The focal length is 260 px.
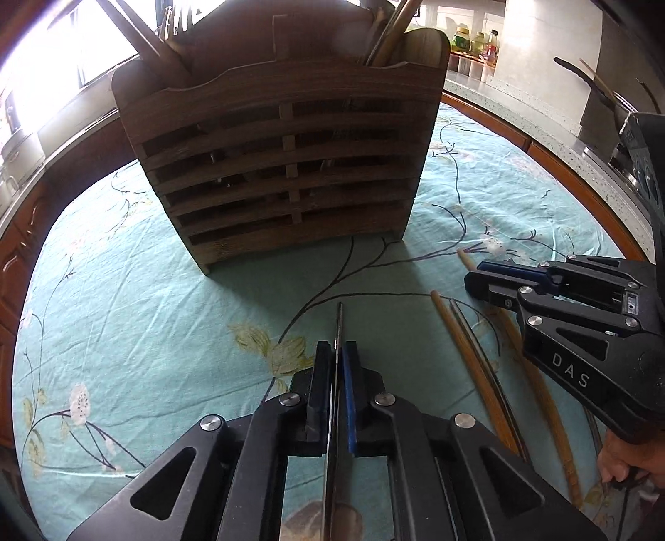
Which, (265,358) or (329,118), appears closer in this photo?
(329,118)

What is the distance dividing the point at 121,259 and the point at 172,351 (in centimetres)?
11.5

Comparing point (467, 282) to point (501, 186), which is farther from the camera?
point (501, 186)

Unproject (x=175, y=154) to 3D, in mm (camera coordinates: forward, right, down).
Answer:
(89, -72, -59)

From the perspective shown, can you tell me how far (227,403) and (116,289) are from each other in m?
0.132

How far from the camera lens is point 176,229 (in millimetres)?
123

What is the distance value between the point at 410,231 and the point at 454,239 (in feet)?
0.110

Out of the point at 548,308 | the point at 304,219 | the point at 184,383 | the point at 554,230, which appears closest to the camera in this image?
the point at 548,308

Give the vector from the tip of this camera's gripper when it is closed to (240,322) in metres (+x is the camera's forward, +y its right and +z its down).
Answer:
(0.005, -0.052, -0.014)

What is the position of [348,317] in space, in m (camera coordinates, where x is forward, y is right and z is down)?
(0.138, 0.008, 0.017)

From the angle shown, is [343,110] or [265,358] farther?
[265,358]

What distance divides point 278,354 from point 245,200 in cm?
8.3

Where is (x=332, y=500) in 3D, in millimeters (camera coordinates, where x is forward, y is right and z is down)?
(87, -1, 97)

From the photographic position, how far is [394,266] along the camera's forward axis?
158 millimetres

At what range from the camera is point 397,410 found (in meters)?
0.073

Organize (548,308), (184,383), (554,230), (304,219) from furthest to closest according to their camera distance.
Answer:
(554,230)
(304,219)
(184,383)
(548,308)

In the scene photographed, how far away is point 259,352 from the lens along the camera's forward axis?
127 millimetres

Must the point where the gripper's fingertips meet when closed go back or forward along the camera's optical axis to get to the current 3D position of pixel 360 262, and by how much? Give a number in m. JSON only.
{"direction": "forward", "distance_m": 0.029}

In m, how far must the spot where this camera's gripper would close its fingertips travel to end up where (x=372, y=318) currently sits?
0.027

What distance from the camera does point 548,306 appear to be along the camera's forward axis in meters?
0.091

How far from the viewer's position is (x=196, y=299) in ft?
0.468

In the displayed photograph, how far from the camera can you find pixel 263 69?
2.75 inches

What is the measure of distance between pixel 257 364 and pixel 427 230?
144mm

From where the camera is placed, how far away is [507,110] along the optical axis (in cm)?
34.3

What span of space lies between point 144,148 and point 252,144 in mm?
53

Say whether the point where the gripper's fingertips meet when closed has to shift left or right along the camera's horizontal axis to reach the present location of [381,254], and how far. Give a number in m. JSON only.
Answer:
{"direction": "right", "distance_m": 0.030}

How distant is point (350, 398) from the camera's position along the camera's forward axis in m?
0.081
